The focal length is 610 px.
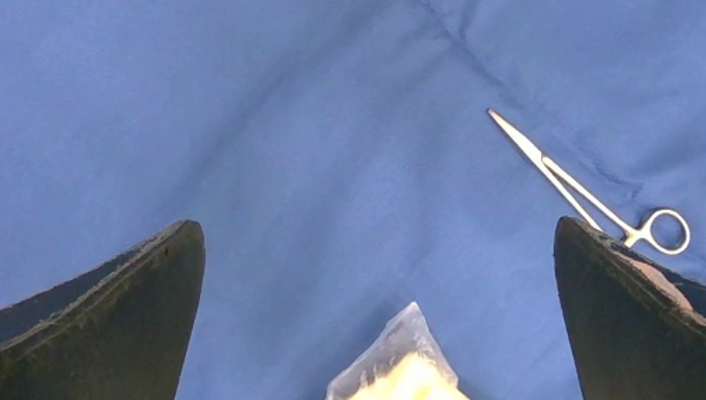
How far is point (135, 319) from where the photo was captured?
11.1 centimetres

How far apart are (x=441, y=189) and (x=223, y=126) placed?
11.3cm

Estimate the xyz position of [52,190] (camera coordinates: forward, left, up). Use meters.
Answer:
(0.296, 0.142, 0.005)

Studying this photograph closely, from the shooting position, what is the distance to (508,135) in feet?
1.01

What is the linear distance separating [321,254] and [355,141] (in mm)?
58

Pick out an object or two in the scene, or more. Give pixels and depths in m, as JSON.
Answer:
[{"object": "laid-out instrument", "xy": [589, 192], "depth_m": 0.314}]

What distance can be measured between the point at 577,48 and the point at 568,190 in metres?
0.07

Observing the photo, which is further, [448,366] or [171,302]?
[448,366]

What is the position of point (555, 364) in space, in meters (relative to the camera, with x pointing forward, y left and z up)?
(0.318, -0.106, -0.085)

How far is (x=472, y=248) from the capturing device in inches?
12.25

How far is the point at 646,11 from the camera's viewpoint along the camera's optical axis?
31.2 cm

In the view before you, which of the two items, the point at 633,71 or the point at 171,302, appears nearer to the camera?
the point at 171,302

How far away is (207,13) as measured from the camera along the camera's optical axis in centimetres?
29.7

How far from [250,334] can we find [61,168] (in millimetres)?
120

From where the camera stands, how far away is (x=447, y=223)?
0.31 meters

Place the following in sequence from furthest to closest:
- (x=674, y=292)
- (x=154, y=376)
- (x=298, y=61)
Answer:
(x=298, y=61) > (x=154, y=376) > (x=674, y=292)

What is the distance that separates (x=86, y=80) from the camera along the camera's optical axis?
11.61 inches

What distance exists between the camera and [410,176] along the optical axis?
30.7 centimetres
